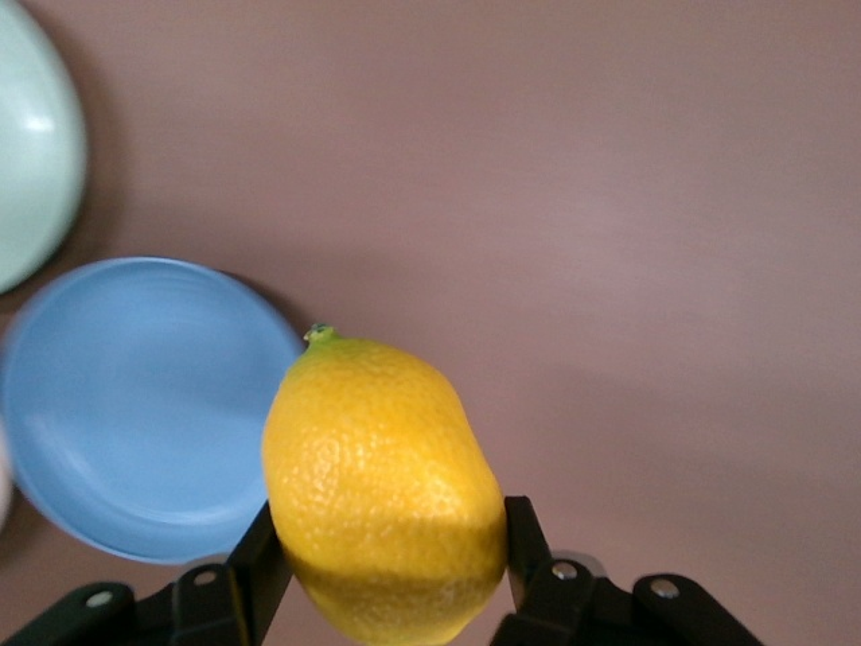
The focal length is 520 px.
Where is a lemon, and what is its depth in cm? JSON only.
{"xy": [384, 487], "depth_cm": 12.1}
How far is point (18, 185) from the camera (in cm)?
30.4
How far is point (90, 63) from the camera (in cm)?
30.7
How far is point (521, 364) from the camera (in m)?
0.339
